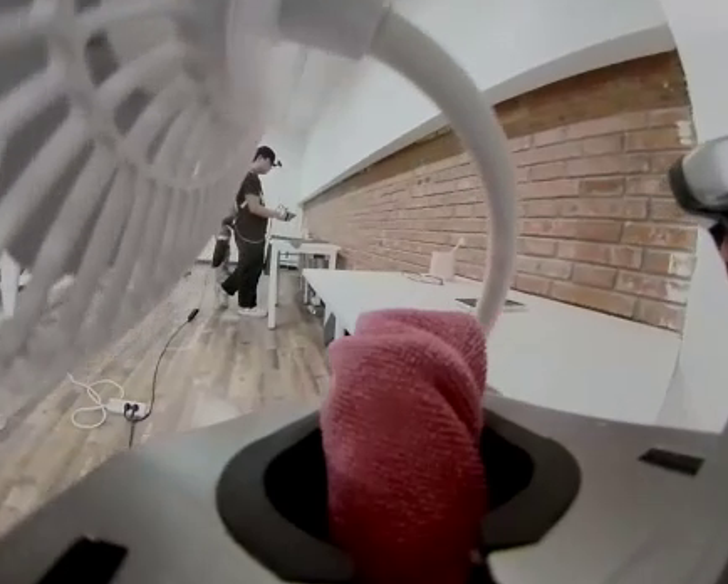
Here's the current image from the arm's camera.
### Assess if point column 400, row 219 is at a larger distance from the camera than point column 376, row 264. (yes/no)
No

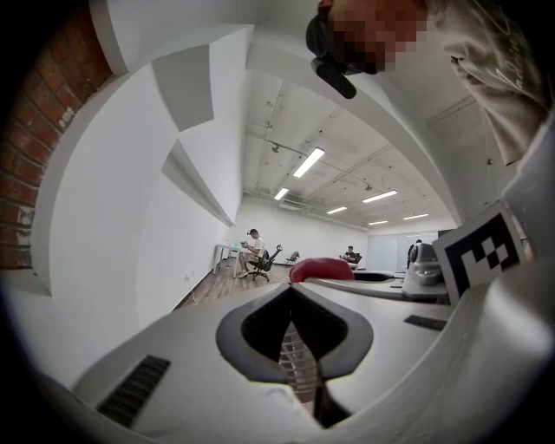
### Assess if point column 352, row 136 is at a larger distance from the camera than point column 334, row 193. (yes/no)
No

